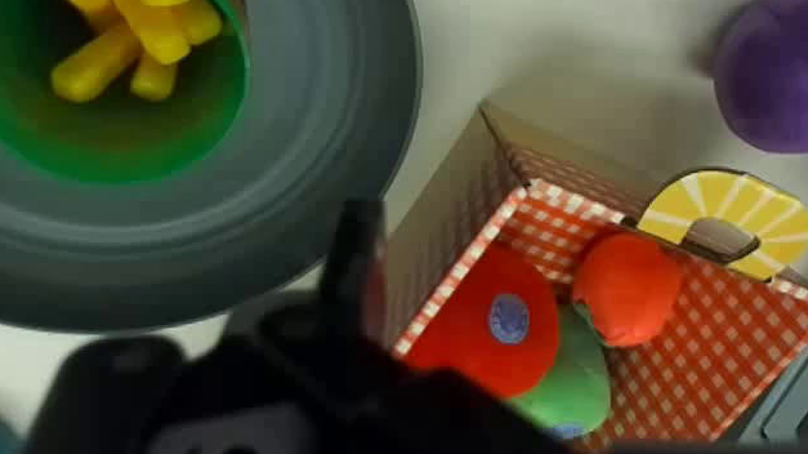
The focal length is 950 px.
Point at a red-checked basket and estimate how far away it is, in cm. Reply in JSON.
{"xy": [723, 346], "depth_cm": 45.6}
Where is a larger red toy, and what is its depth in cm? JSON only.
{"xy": [490, 319], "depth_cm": 41.9}
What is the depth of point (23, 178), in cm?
41.3
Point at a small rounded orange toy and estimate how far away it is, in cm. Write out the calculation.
Location: (626, 288)
Edge pixels: (574, 273), (675, 306)
Apparent span = √((675 - 574)² + (306 - 273)²) = 106 px
Real span ≈ 5.1 cm
Distance = focal length × real span / apparent span = 950 × 5.1 / 106 = 45.7 cm
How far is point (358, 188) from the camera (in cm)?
42.5
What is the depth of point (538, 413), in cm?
46.8
